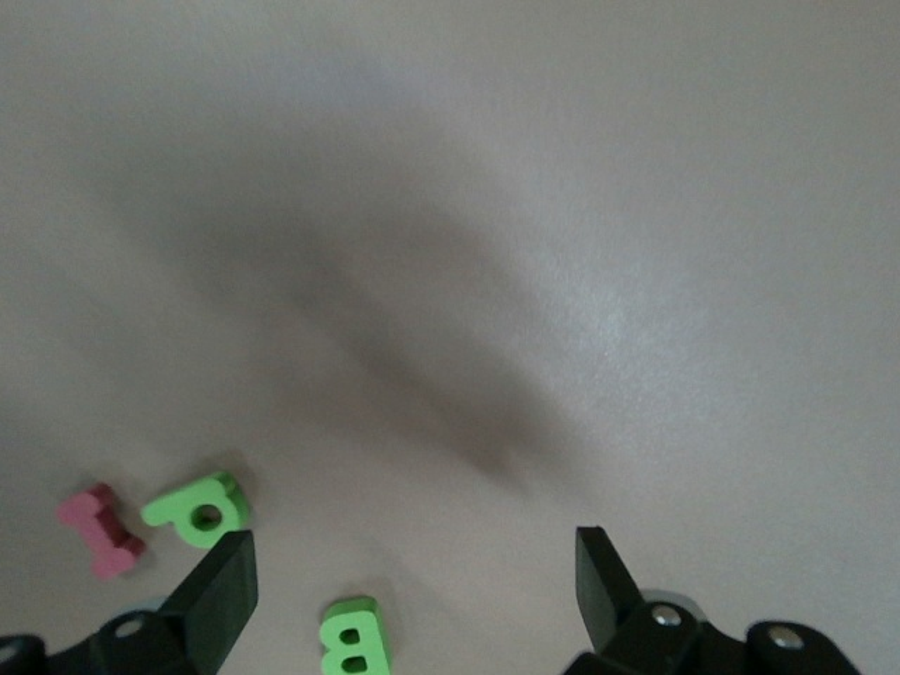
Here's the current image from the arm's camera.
Please say if the red letter at (100, 532) is on the left or right of the tool. Answer: left
Forward distance along the tool axis, fingertips to the red letter at (100, 532), in cm? Answer: about 2.9 cm
